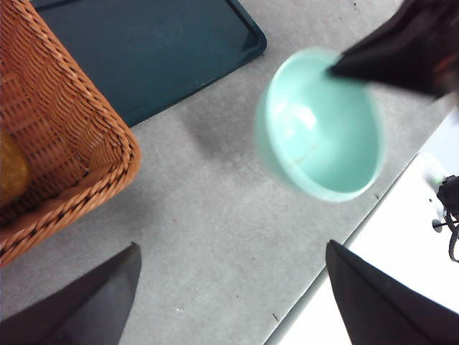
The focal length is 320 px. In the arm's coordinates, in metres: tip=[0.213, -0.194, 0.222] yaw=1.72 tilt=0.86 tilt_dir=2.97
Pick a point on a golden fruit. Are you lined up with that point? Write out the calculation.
Golden fruit: at (11, 173)
Spot straight below the gripper: (160, 297)
Error right in the picture ≈ -0.123 m
Error up in the picture ≈ 0.077 m
Picture right, in the arm's axes = (cos(yaw), sin(yaw)) = (cos(1.72), sin(1.72)) = (-0.149, 0.989)
Picture up, in the arm's axes = (-sin(yaw), cos(yaw)) = (-0.989, -0.149)
Move = error right · picture right + error up · picture up = -0.123 · (-0.149, 0.989) + 0.077 · (-0.989, -0.149) = (-0.058, -0.133) m
Goal = tip + move = (0.213, -0.194) + (-0.058, -0.133) = (0.155, -0.327) m
Distance to move = √((-0.058)² + (-0.133)²) = 0.145 m
Lined up (within 0.02 m)? 0.145 ≥ 0.02, so no
